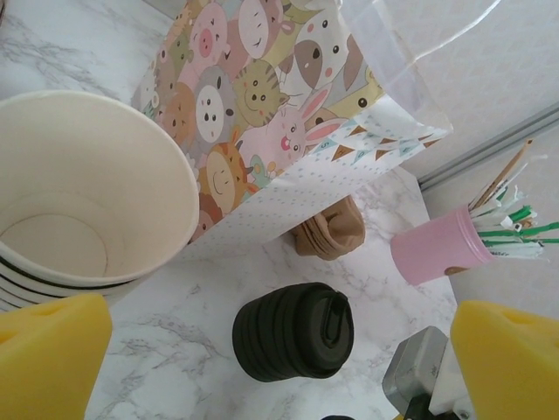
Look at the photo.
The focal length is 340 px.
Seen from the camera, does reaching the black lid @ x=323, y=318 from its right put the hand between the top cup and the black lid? no
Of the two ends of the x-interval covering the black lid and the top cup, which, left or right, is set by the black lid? right
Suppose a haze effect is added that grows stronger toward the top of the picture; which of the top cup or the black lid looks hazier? the top cup
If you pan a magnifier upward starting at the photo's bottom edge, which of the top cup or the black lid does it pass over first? the black lid
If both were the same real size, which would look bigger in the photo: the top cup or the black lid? the top cup
